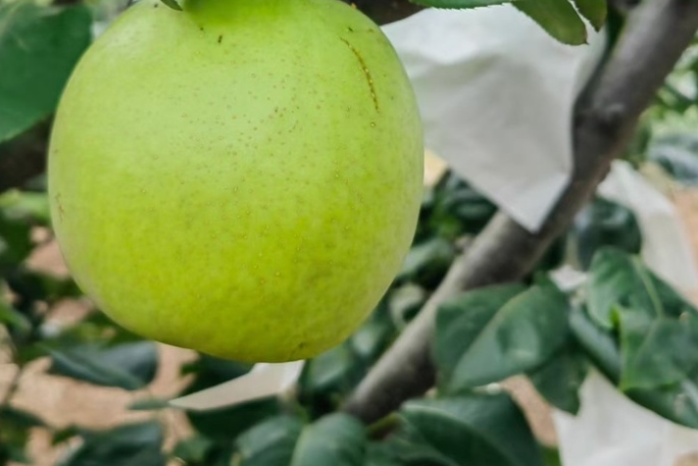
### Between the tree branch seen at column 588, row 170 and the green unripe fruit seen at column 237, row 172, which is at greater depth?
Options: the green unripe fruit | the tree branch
the tree branch

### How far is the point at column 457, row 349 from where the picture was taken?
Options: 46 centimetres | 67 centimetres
46 centimetres

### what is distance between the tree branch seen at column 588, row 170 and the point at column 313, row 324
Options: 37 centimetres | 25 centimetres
25 centimetres

